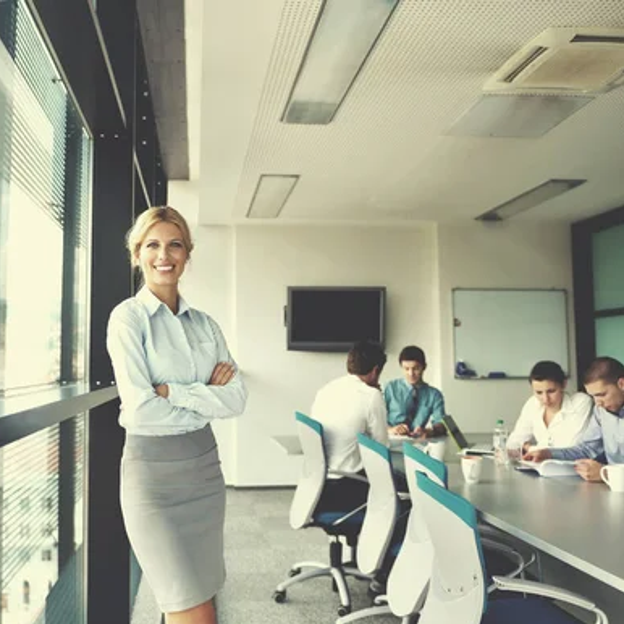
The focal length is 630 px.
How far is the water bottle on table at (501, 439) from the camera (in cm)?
364.3
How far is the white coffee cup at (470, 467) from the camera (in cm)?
309.6
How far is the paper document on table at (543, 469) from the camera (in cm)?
324.8
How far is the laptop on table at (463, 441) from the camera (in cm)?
425.4
